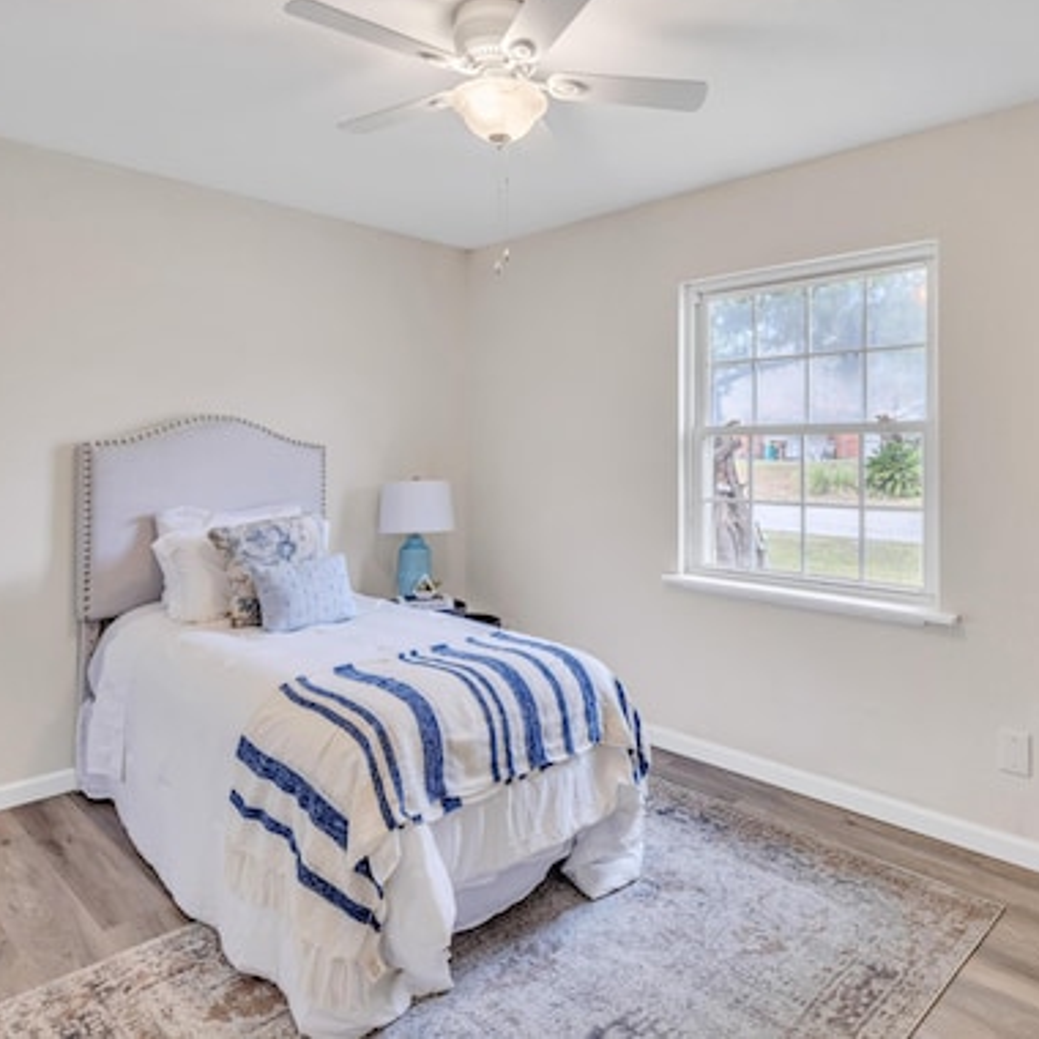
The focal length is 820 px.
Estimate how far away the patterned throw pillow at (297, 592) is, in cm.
292.0
